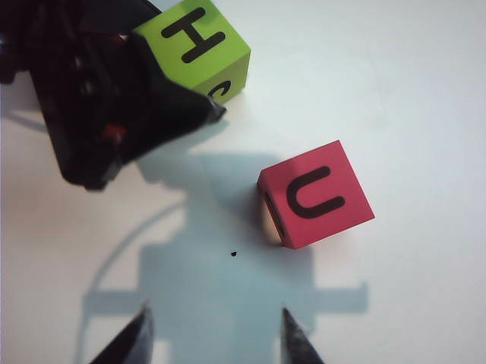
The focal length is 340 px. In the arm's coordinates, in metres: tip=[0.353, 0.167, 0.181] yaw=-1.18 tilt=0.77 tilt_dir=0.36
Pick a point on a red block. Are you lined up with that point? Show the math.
Red block: at (314, 196)
Where the gripper would land if lowered straight down: (229, 279)
Error right in the image ≈ 0.049 m
Error up in the image ≈ 0.050 m
Image right, in the arm's axes = (cos(yaw), sin(yaw)) = (cos(-1.18), sin(-1.18)) = (0.381, -0.925)
Image up, in the arm's axes = (-sin(yaw), cos(yaw)) = (0.925, 0.381)
Move = error right · image right + error up · image up = 0.049 · (0.381, -0.925) + 0.050 · (0.925, 0.381) = (0.065, -0.026) m
Target = tip + move = (0.353, 0.167) + (0.065, -0.026) = (0.418, 0.141) m
Distance to move = √(0.065² + (-0.026)²) = 0.070 m
Lined up (within 0.02 m)? 0.070 ≥ 0.02, so no
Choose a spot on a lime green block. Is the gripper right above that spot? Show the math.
Lime green block: at (201, 53)
Where the gripper would land if lowered straight down: (229, 279)
Error right in the image ≈ -0.019 m
Error up in the image ≈ 0.133 m
Image right, in the arm's axes = (cos(yaw), sin(yaw)) = (cos(-1.18), sin(-1.18)) = (0.381, -0.925)
Image up, in the arm's axes = (-sin(yaw), cos(yaw)) = (0.925, 0.381)
Move = error right · image right + error up · image up = -0.019 · (0.381, -0.925) + 0.133 · (0.925, 0.381) = (0.116, 0.068) m
Target = tip + move = (0.353, 0.167) + (0.116, 0.068) = (0.469, 0.235) m
Distance to move = √(0.116² + 0.068²) = 0.134 m
Lined up (within 0.02 m)? 0.134 ≥ 0.02, so no
